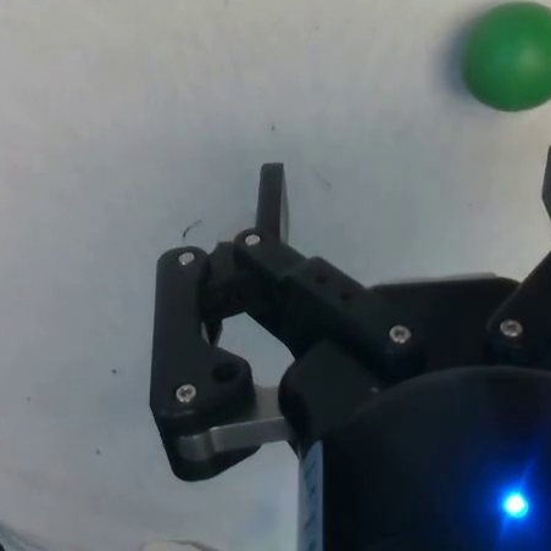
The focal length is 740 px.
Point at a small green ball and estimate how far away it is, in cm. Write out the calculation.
Position in the image: (519, 48)
Opposite edges: (518, 1), (518, 110)
Size in the image = 110 - 1 = 109 px
Physical size ≈ 4.1 cm
Depth = focal length * physical size / size in the image = 740 * 4.1 / 109 = 27.8 cm
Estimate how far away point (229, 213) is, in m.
0.386
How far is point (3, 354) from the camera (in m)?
0.467
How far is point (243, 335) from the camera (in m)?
0.439
